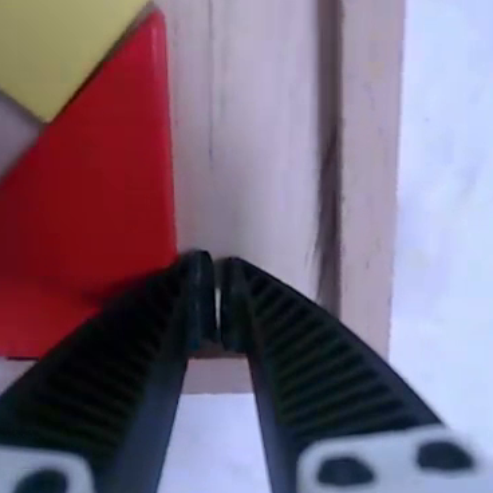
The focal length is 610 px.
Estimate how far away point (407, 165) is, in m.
0.126
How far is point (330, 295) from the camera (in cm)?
13.7
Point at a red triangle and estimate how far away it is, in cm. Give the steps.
Location: (78, 220)
Edges: (7, 174), (125, 282)
Apparent span = sqrt((125 - 7)**2 + (282 - 174)**2) = 160 px
Real span ~ 3.4 cm
Depth = focal length * real span / apparent span = 610 * 3.4 / 160 = 13.0 cm
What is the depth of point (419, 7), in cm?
11.2
